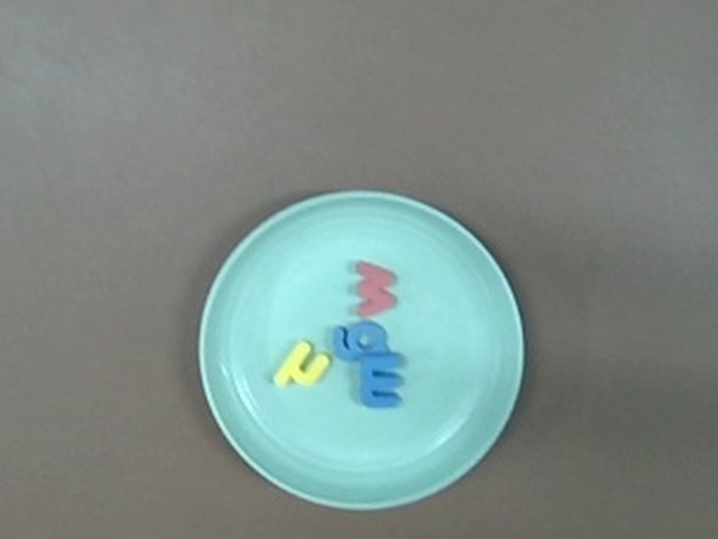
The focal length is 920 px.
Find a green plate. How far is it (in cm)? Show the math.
Position in the image: (337, 450)
Edge pixels: (201, 349), (523, 349)
Span in the image = 523 - 201 = 322 px
Physical span ≈ 20.0 cm
Depth = focal length · physical span / span in the image = 920 · 20.0 / 322 = 57.1 cm
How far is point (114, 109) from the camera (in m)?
0.583
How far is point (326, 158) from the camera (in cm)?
58.1
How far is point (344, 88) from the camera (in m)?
0.577
